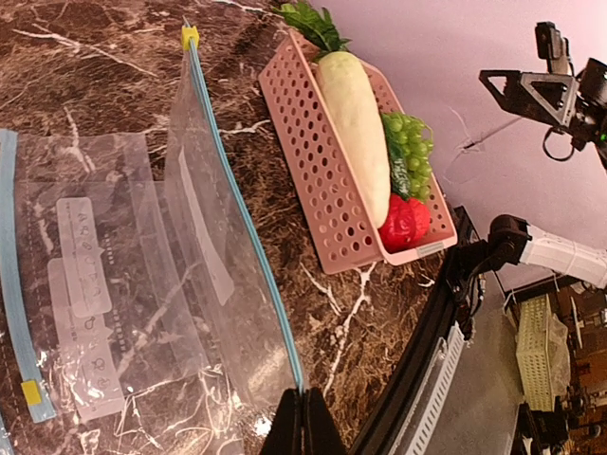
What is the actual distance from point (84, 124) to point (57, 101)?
0.036m

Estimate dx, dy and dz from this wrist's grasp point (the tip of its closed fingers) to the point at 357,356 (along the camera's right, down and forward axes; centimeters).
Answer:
(6.3, 8.2, 23.3)

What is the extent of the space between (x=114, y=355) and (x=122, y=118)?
0.647ft

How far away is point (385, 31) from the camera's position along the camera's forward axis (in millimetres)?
655

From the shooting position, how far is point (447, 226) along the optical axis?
1.375ft

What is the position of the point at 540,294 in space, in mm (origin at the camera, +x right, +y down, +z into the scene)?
(641, 171, 673)

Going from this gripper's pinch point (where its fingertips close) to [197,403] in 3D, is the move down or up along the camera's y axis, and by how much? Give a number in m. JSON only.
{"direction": "down", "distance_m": 0.072}

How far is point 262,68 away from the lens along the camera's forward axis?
0.409m

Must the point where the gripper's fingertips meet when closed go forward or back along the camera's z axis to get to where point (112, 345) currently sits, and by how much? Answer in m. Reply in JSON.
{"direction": "forward", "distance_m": 0.090}

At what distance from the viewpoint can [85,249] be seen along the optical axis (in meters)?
0.195

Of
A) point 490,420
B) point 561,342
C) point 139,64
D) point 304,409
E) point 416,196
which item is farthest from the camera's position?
point 561,342

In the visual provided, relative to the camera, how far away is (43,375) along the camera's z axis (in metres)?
0.144

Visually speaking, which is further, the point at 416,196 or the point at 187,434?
the point at 416,196

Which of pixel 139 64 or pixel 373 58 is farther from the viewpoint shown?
pixel 373 58

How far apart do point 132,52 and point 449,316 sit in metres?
0.585

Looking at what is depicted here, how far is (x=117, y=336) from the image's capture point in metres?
0.187

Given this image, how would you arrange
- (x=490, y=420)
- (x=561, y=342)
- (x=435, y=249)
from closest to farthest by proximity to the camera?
(x=435, y=249), (x=490, y=420), (x=561, y=342)

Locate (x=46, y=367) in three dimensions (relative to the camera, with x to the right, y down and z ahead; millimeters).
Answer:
(-154, 86, 148)

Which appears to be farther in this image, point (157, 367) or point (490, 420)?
point (490, 420)

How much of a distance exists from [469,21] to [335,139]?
0.556m

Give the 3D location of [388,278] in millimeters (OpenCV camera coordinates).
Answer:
(122, 65, 413)

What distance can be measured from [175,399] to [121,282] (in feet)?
0.296

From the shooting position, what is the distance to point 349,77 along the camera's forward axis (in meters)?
0.303

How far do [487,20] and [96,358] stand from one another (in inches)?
32.93

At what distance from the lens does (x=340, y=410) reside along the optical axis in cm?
28.4

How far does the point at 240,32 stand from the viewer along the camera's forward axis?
16.30 inches

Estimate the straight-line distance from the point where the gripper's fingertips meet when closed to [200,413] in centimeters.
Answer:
15.4
